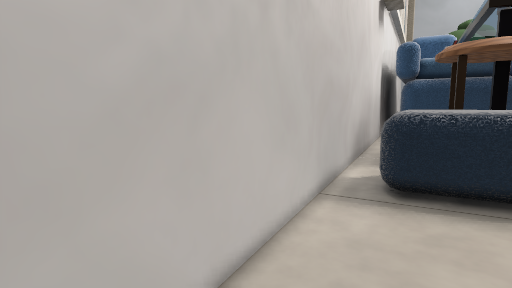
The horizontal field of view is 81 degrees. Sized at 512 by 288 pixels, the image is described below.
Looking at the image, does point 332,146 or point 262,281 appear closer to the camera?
point 262,281

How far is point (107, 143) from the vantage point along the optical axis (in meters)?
0.255

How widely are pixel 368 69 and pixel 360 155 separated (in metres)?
0.439

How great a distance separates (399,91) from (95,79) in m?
4.156

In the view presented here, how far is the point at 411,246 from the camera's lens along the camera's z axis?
0.524 metres

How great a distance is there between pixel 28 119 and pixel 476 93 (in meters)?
2.145

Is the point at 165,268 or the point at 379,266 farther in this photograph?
the point at 379,266

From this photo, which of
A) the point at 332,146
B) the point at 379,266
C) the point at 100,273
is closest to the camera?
the point at 100,273

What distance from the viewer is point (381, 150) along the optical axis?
83.3 cm

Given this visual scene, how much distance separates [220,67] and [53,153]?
22.8cm

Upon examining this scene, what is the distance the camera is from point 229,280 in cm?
43.1

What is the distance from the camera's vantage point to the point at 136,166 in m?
0.283

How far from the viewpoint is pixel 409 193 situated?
2.688ft

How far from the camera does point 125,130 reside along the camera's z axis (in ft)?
0.887

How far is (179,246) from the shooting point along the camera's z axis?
0.342 metres

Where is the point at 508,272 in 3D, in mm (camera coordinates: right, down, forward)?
(369, 188, 442)

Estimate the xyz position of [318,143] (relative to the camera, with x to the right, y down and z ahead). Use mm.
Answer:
(166, -1, 803)

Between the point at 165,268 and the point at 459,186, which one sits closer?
the point at 165,268

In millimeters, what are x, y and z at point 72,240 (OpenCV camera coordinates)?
(-141, 74, 233)

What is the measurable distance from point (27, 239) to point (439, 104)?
6.948 feet

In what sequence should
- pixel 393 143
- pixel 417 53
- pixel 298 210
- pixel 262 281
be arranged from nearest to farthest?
pixel 262 281 < pixel 298 210 < pixel 393 143 < pixel 417 53

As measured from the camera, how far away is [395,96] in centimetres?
326.8

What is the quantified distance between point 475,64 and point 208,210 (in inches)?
82.05
